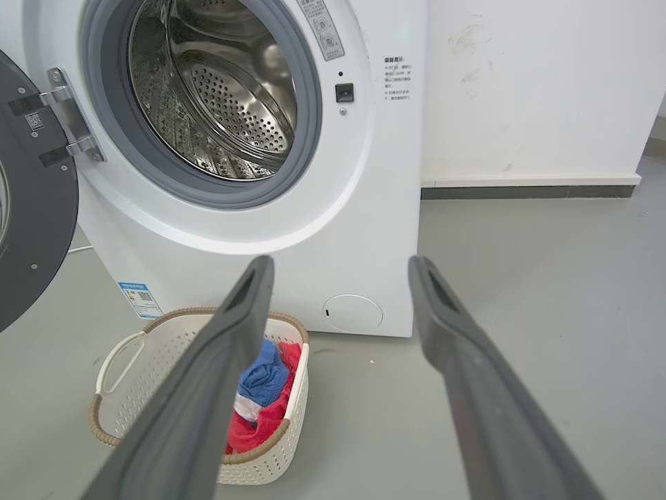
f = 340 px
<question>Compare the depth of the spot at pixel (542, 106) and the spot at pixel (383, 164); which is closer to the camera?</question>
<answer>spot at pixel (383, 164)</answer>
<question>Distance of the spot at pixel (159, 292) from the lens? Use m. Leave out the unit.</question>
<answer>0.707</answer>
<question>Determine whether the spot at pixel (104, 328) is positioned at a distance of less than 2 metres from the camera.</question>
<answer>Yep.</answer>
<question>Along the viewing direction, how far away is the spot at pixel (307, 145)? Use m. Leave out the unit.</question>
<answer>0.475</answer>
